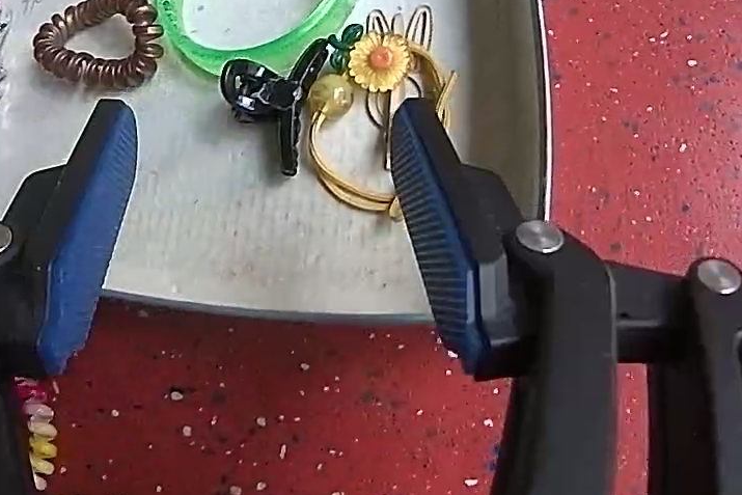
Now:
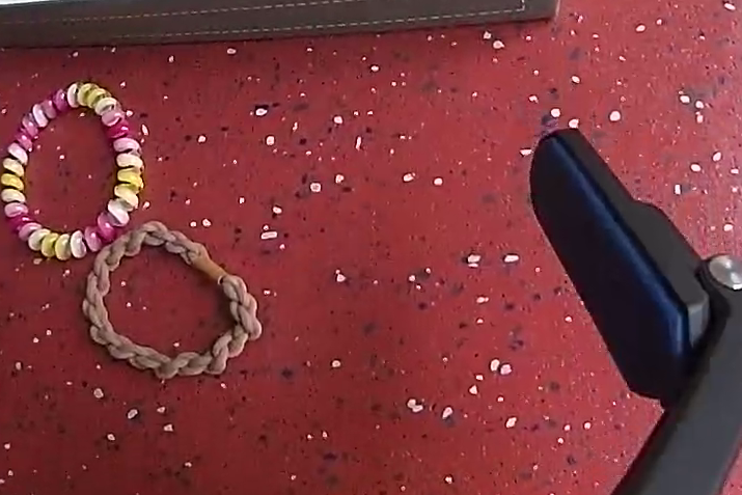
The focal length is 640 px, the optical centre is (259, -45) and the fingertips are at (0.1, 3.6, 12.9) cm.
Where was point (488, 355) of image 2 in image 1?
out of view
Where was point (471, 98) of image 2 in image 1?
[415, 415]
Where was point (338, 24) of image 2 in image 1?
[265, 307]
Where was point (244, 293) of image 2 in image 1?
out of view
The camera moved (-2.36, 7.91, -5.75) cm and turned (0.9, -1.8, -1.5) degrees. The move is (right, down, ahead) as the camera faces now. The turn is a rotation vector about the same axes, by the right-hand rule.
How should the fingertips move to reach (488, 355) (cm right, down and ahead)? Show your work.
Match in image 1: out of view, so can't triangulate
Depth ~ 13.4 cm
Right of the camera ~ 5.9 cm
Down from the camera ~ 10.3 cm
From the fingertips = (right, down, depth) - fingertips = (5.9, 10.3, 13.4) - (0.1, 3.6, 12.9) = (5.8, 6.7, 0.5) cm
Between the fingers? no
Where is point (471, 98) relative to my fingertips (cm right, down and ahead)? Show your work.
Match in image 1: (415, 415)
Lens distortion: too large to triangulate
Depth ~ 18.5 cm
Right of the camera ~ 6.5 cm
Down from the camera ~ 4.4 cm
From the fingertips = (right, down, depth) - fingertips = (6.5, 4.4, 18.5) - (0.1, 3.6, 12.9) = (6.4, 0.8, 5.6) cm
Between the fingers? no
